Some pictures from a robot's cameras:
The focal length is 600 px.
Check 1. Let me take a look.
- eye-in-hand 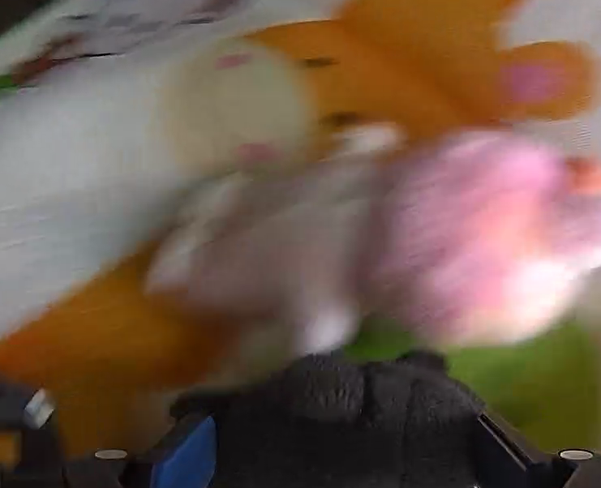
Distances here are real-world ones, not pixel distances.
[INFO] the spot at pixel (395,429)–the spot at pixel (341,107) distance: 0.262 meters.
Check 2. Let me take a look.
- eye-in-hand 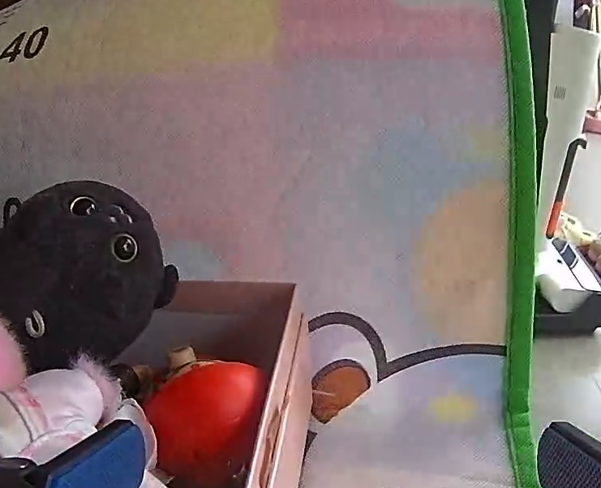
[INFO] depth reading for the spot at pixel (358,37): 0.261 meters.
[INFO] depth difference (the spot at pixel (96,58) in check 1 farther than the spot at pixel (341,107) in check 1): 0.135 meters.
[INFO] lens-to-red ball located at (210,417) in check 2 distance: 0.180 meters.
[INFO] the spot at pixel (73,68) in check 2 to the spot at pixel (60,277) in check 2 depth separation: 0.087 meters.
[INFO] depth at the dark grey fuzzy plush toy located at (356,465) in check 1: 0.118 meters.
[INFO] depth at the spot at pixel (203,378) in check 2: 0.187 meters.
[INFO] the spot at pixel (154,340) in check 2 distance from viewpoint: 0.263 meters.
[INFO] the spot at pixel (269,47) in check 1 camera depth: 0.401 meters.
